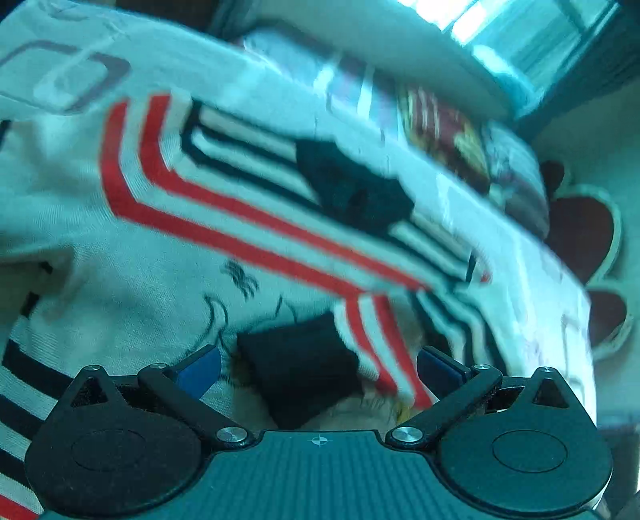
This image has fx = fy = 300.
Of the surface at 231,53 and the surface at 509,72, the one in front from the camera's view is the surface at 231,53.
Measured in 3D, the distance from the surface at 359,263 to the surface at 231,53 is 353 mm.
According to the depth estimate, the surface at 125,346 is 144 mm from the camera.
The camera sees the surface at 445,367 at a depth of 110 mm.
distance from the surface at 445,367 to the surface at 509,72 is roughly 2558 mm
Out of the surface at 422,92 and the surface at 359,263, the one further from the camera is the surface at 422,92.
